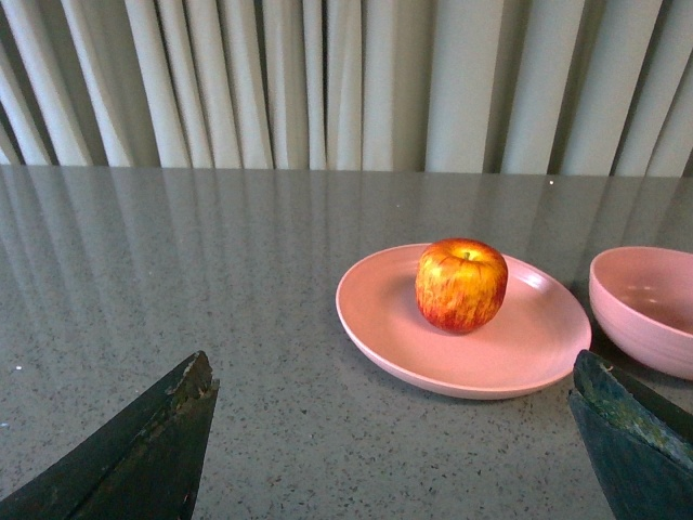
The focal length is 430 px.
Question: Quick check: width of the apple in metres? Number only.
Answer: 0.066

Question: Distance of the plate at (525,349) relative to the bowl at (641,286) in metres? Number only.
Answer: 0.133

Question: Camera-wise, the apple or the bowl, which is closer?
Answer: apple

